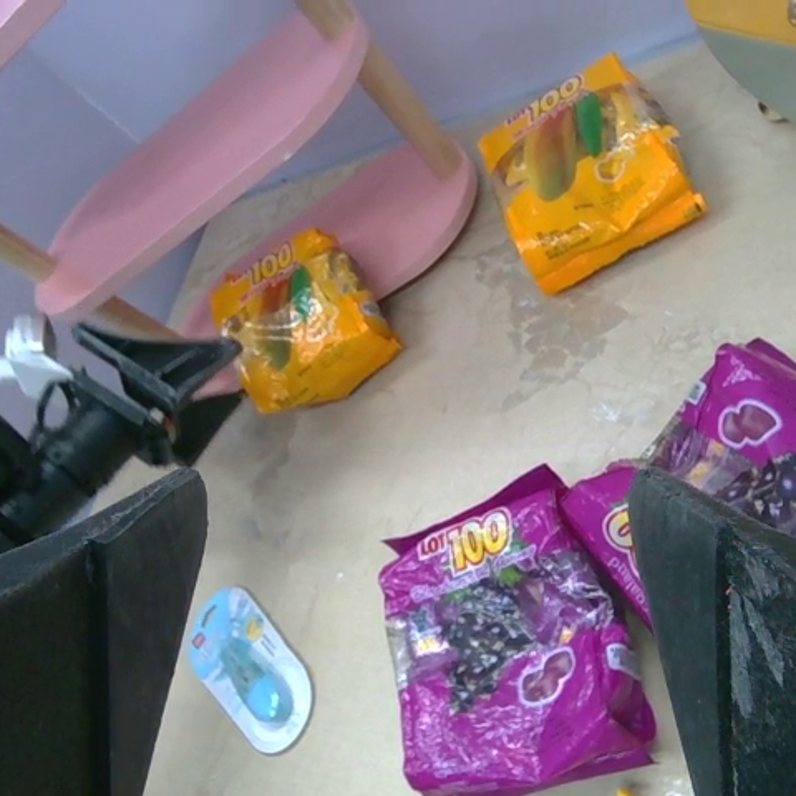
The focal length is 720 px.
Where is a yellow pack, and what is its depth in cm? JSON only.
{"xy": [296, 310], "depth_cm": 61.4}
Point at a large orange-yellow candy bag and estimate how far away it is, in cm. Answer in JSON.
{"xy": [594, 191], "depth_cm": 51.8}
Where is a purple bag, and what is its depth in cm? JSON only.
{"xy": [526, 712], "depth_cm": 38.6}
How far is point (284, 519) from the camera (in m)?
0.635
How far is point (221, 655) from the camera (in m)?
0.597
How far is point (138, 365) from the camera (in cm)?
54.3
